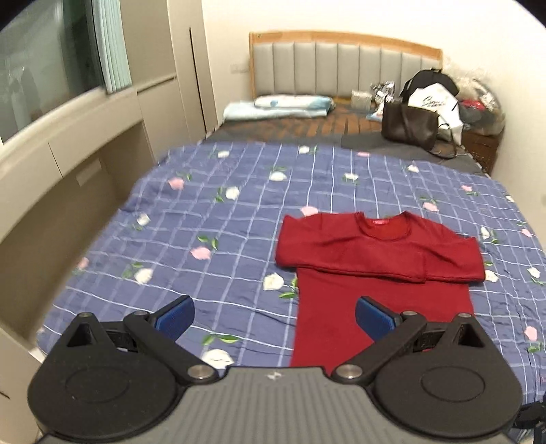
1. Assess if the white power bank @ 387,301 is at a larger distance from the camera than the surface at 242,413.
no white power bank visible
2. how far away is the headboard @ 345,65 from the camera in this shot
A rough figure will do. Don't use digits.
one hundred fifty centimetres
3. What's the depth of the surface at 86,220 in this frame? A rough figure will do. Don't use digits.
one hundred fifty centimetres
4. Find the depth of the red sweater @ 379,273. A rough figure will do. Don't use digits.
fifty-one centimetres
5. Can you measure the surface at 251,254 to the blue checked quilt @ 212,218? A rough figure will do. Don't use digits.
nineteen centimetres
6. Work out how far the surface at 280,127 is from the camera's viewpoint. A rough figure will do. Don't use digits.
one hundred twenty-eight centimetres
